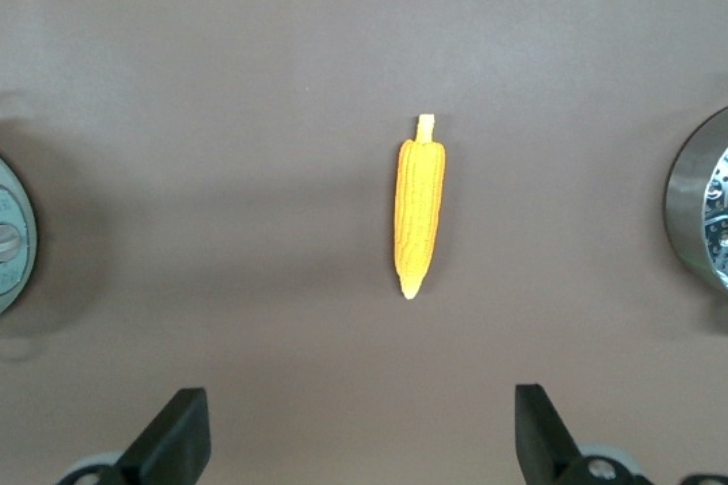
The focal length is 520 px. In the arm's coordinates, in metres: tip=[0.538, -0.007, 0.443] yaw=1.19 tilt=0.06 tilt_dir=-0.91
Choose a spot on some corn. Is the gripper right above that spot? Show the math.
Corn: pixel (423, 156)
Spot straight below the gripper: (396, 192)
Offset right in the image ≈ 0.029 m
Offset up in the image ≈ 0.040 m
Image right, in the arm's axes = (cos(yaw), sin(yaw)) = (cos(1.19), sin(1.19)) = (0.372, 0.928)
Image up, in the arm's axes = (-sin(yaw), cos(yaw)) = (-0.928, 0.372)
Move = offset right · image right + offset up · image up = 0.029 · (0.372, 0.928) + 0.040 · (-0.928, 0.372) = (-0.026, 0.042) m
Target = tip + move = (0.538, -0.007) + (-0.026, 0.042) = (0.512, 0.035) m
Distance to move = √((-0.026)² + 0.042²) = 0.049 m
Lined up (within 0.02 m)? 0.049 ≥ 0.02, so no
